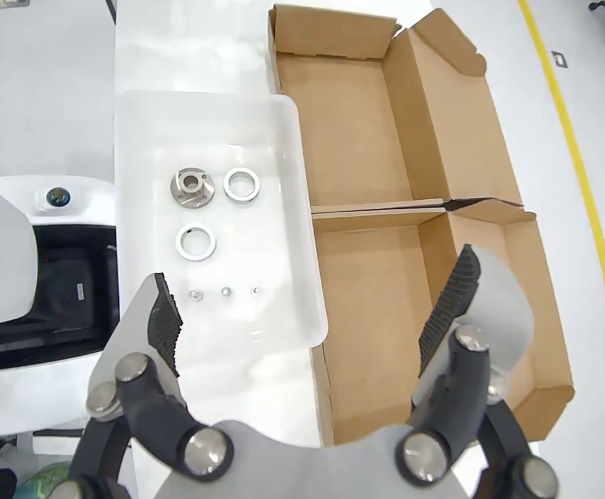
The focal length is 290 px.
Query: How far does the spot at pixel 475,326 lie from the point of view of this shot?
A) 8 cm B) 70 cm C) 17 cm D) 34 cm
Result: A) 8 cm
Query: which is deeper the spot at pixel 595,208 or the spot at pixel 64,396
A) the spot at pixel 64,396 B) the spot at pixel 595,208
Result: B) the spot at pixel 595,208
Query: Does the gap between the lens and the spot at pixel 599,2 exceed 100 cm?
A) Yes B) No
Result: A) Yes
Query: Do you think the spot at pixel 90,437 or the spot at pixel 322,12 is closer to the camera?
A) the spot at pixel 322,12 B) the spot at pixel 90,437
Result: B) the spot at pixel 90,437
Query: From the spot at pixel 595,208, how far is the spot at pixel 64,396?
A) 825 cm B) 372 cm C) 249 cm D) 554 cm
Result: C) 249 cm
